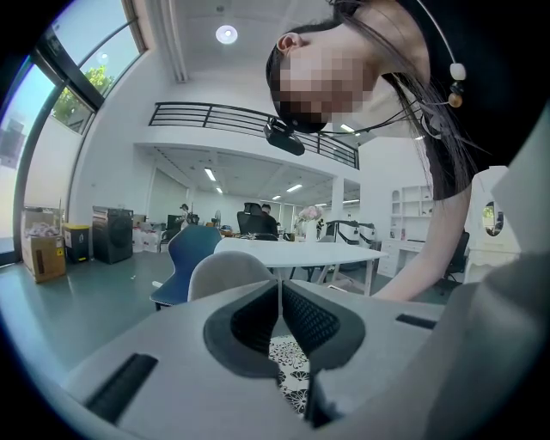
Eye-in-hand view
Q1. From this vantage point, how far off is the point at column 227, row 192? I need it in metres.
A1. About 6.11 m

Q2. From this vantage point, how far off is the point at column 350, row 253? I need it in metres.
A2. About 0.81 m

Q3. From this vantage point, how far off is the point at column 264, row 170? I need it in metres.
A3. About 3.72 m

Q4. From this vantage point, how far off is the point at column 379, row 229? I need it in metres.
A4. About 2.67 m

Q5. From this vantage point, how far off is the point at column 371, row 197? I need it in metres.
A5. About 2.98 m

